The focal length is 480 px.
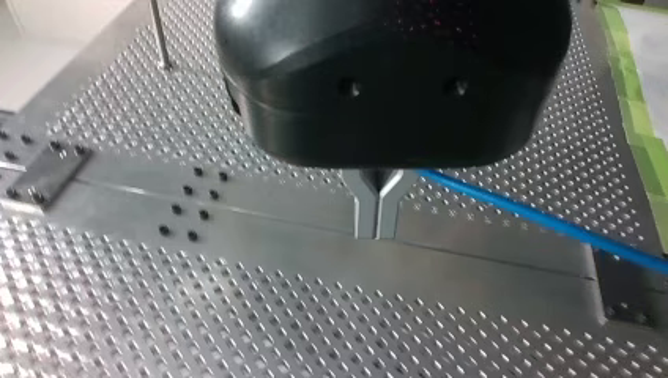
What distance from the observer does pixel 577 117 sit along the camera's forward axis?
68.2cm

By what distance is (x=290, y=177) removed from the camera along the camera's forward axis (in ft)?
1.85

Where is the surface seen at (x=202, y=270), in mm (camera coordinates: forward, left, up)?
(470, 134, -65)

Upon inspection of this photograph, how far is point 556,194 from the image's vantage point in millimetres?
576

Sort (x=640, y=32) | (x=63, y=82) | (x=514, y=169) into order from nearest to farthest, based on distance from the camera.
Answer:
(x=514, y=169)
(x=63, y=82)
(x=640, y=32)

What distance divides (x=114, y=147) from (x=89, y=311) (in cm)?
22.1

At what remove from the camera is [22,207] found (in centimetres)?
50.0

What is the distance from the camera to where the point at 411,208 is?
0.55 meters

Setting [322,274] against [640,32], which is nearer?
[322,274]

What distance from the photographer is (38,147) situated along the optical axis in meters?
0.56

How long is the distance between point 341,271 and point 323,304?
0.136ft

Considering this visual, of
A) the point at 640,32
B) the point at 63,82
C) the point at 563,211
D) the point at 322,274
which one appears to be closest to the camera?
the point at 322,274

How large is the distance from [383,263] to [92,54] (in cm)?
53.3

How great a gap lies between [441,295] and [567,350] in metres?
0.12

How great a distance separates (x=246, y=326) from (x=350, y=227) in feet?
0.51

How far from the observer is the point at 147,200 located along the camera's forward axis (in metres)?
0.52

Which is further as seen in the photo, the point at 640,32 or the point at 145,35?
the point at 640,32

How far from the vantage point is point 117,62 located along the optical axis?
0.69m

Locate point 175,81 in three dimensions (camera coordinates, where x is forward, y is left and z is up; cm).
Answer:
(67.0, 22.8, 17.1)

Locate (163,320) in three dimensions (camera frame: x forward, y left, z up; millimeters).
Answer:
(432, 159, -105)

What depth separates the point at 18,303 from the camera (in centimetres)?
43.0

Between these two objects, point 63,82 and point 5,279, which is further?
point 63,82

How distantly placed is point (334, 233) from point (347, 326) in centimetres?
10.8
